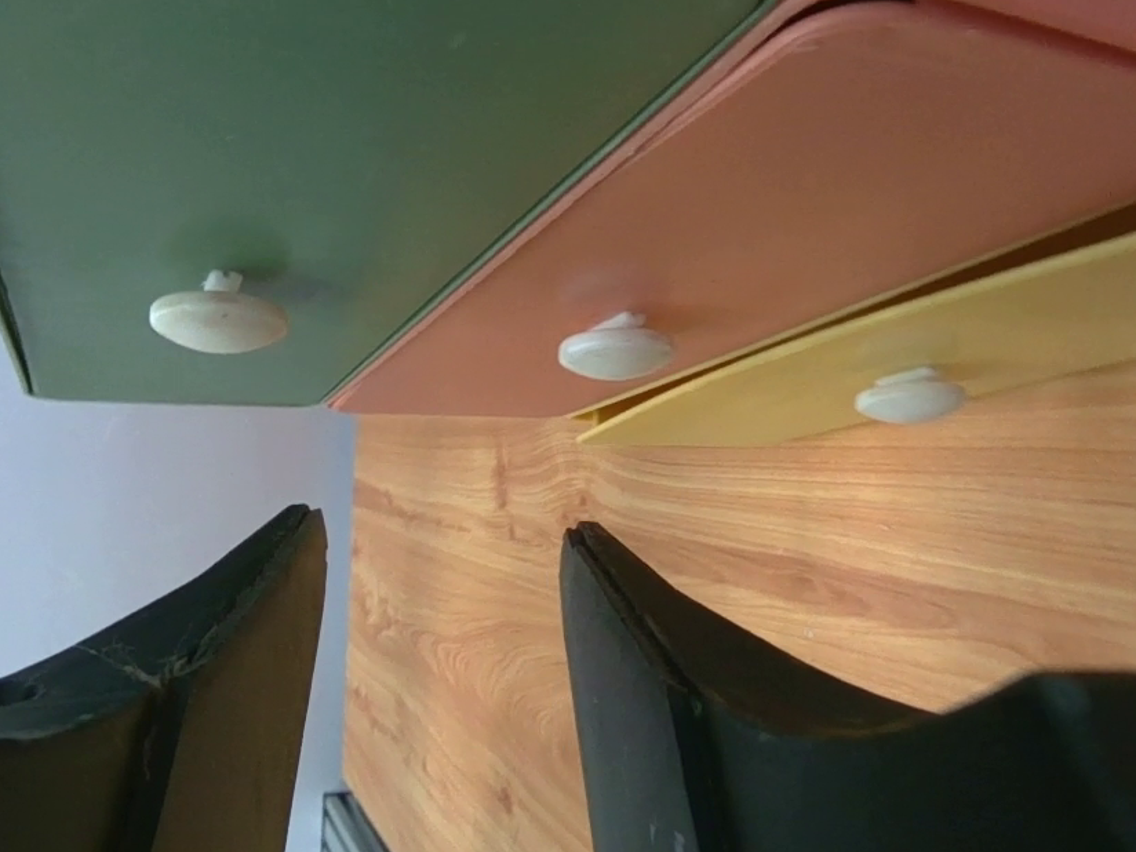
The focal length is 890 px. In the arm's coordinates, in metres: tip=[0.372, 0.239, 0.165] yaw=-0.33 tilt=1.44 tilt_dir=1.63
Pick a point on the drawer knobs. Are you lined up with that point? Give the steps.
Drawer knobs: pixel (218, 317)
Going straight down, the gripper lands at: (1067, 577)
Offset right in the picture: about 0.010 m, ignoring height (the point only appears left of the landing spot because of the viewpoint)
Offset up in the picture: about 0.031 m
Picture right, in the arm's axes = (cos(yaw), sin(yaw)) = (cos(-0.33), sin(-0.33)) = (0.946, -0.324)
Picture up, in the arm's axes = (-sin(yaw), cos(yaw)) = (0.324, 0.946)
Move = offset right * picture right + offset up * picture up = 0.010 * (0.946, -0.324) + 0.031 * (0.324, 0.946) = (0.020, 0.026) m
Target = tip + move = (0.372, 0.239) + (0.020, 0.026) = (0.392, 0.265) m
Length of the move = sqrt(0.020^2 + 0.026^2) = 0.033 m
Lined up (within 0.02 m)? 0.033 >= 0.02, so no
